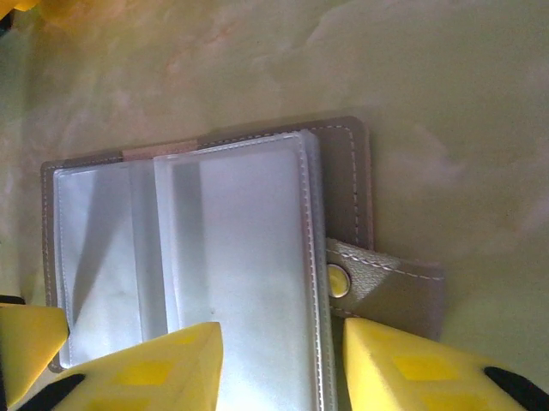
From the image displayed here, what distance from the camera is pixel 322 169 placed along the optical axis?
0.326ft

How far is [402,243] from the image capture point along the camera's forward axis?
0.298 ft

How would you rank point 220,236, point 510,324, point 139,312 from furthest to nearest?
point 139,312 → point 220,236 → point 510,324

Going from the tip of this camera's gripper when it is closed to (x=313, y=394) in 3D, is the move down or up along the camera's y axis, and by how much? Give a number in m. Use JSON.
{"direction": "down", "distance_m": 0.018}

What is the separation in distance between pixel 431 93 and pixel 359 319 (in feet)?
0.20

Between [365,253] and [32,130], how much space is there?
0.19 m

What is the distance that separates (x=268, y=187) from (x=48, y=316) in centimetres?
11.2

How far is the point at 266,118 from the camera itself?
109mm

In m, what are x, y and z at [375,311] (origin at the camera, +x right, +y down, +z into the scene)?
(0.026, 0.028, 0.089)

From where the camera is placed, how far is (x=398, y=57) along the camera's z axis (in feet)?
0.29

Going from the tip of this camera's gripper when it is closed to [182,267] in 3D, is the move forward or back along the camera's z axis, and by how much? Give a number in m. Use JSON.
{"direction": "forward", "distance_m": 0.024}

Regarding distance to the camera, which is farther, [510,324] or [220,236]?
[220,236]

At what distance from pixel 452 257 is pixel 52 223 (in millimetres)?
175

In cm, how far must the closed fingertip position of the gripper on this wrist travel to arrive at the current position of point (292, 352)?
0.8

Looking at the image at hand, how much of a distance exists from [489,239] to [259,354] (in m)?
0.07

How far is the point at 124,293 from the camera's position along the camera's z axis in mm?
134

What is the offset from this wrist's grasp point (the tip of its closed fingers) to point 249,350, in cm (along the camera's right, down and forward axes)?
(-1.0, 0.9, 1.2)

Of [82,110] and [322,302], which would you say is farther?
[82,110]

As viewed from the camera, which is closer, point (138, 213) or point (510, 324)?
point (510, 324)

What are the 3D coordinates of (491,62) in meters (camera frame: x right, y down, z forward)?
(0.052, -0.034, 0.079)

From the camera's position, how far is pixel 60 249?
0.512 feet

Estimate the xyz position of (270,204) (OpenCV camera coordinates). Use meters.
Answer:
(-0.002, -0.001, 0.099)

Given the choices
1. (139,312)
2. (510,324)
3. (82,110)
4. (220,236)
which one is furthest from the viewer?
(82,110)

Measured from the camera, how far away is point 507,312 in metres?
0.08

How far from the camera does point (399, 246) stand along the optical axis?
3.59 inches

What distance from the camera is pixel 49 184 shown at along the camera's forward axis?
16.4cm

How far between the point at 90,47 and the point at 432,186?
15.8cm
